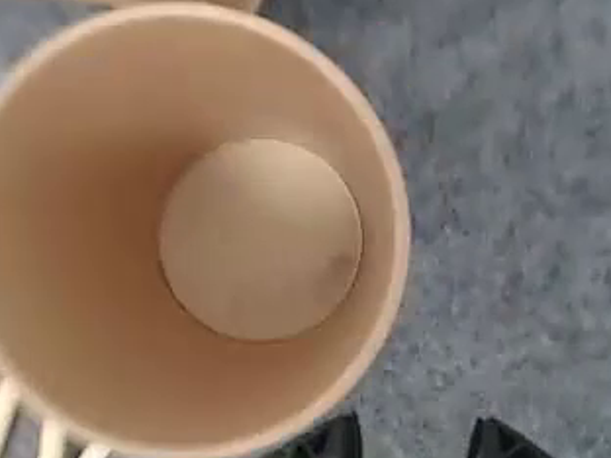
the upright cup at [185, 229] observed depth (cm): 23.2
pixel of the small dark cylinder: No small dark cylinder in this image.
